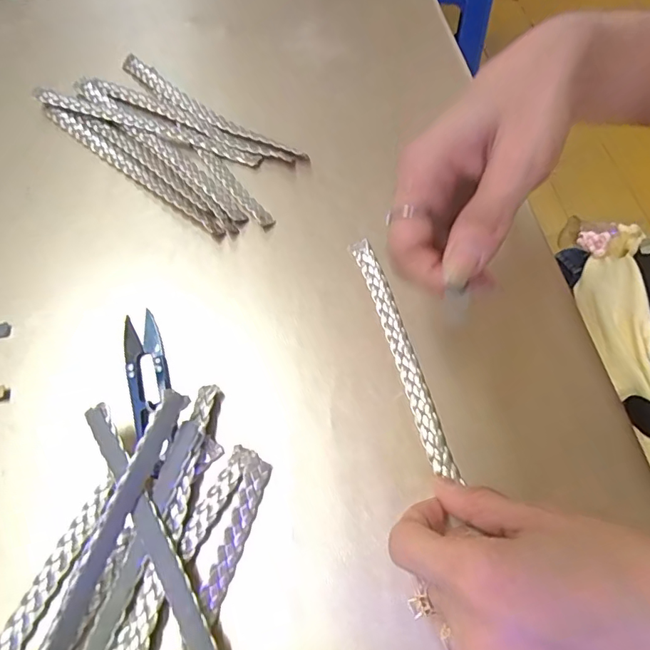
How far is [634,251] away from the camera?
359 mm

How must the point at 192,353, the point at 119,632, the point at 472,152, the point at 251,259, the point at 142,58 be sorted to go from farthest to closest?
the point at 142,58, the point at 251,259, the point at 192,353, the point at 119,632, the point at 472,152

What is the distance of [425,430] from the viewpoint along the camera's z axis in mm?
265

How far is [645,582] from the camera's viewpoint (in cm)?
16.2

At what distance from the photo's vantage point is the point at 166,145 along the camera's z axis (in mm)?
356

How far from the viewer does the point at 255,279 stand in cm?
31.6

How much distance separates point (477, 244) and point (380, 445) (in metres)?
0.12

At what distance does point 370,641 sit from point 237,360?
160 millimetres

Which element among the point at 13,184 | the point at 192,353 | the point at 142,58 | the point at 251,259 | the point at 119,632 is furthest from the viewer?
the point at 142,58

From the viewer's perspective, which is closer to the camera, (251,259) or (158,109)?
(251,259)

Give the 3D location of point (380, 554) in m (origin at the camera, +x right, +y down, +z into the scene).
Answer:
(0.028, 0.114, 0.242)

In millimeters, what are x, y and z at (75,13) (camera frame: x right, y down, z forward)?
(-228, -284, 443)

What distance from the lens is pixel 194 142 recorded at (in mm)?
360

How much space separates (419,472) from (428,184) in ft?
0.49

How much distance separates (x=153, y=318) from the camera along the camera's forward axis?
0.983 feet

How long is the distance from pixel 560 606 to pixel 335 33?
17.65 inches

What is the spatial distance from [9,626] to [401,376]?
22.8cm

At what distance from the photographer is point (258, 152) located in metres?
0.36

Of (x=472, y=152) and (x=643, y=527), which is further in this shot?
(x=643, y=527)

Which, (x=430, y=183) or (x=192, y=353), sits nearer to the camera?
(x=430, y=183)

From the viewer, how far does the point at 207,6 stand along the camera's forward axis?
0.44 meters

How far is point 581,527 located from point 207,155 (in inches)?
12.68

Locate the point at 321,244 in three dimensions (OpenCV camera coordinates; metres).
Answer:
(-0.003, -0.054, 0.327)
